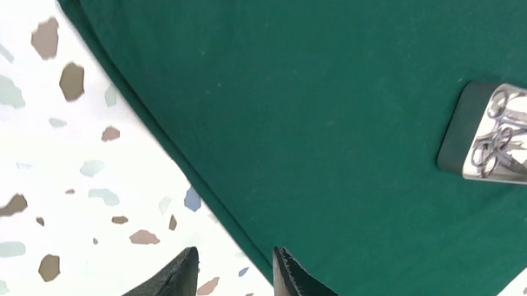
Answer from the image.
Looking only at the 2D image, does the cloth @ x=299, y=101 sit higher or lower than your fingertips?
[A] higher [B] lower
A
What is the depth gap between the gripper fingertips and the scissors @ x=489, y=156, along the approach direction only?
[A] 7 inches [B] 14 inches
A
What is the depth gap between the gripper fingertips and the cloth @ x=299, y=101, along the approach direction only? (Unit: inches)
5 inches
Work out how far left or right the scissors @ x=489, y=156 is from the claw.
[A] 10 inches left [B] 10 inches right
B
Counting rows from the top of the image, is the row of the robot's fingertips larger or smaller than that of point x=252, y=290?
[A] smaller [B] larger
A
